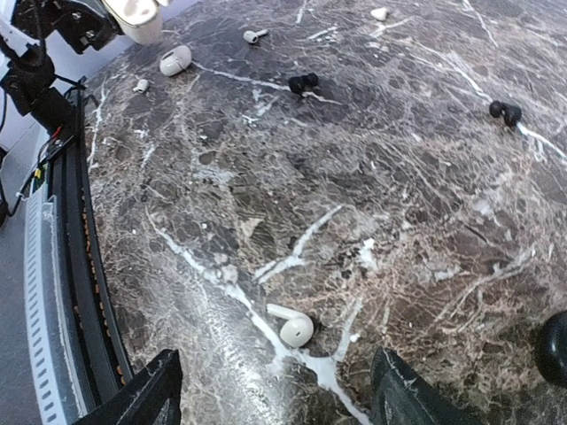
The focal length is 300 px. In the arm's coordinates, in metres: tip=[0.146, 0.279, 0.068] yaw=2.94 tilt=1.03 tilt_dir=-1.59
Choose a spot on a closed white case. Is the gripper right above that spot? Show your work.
Closed white case: at (175, 60)
Spot straight below the gripper: (311, 372)
Offset right in the image ≈ -0.146 m
Offset up in the image ≈ 0.345 m
Image right, in the arm's axes = (cos(yaw), sin(yaw)) = (cos(2.94), sin(2.94)) = (-0.980, 0.200)
Image up, in the arm's axes = (-sin(yaw), cos(yaw)) = (-0.200, -0.980)
Move = offset right × image right + offset up × image up = -0.146 × (-0.980, 0.200) + 0.345 × (-0.200, -0.980) = (0.074, -0.367) m
Target = tip + move = (0.146, 0.279) + (0.074, -0.367) = (0.220, -0.088) m
Length of the move = √(0.074² + (-0.367)²) = 0.374 m
Lined up (within 0.02 m)? 0.374 ≥ 0.02, so no
